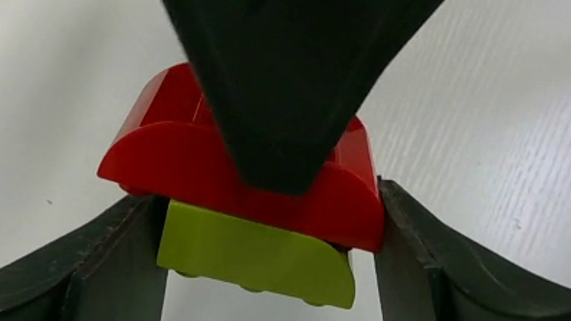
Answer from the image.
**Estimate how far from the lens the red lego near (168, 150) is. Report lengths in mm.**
117

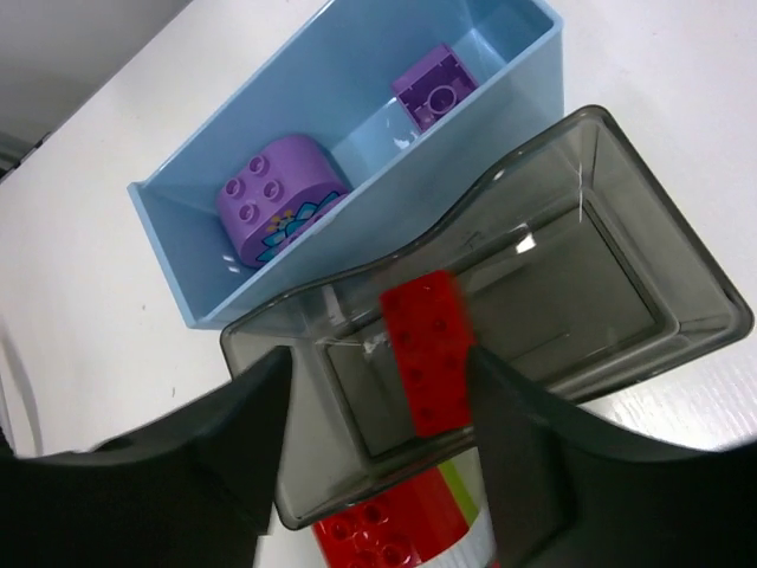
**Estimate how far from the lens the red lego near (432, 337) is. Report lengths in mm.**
192

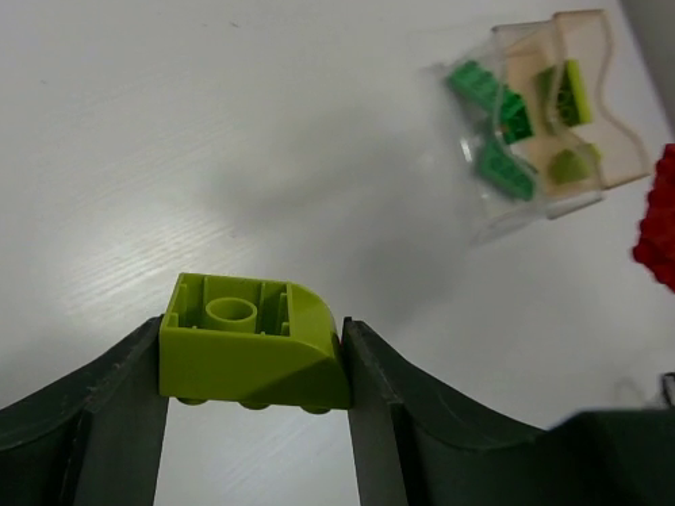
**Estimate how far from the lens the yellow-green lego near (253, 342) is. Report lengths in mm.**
123

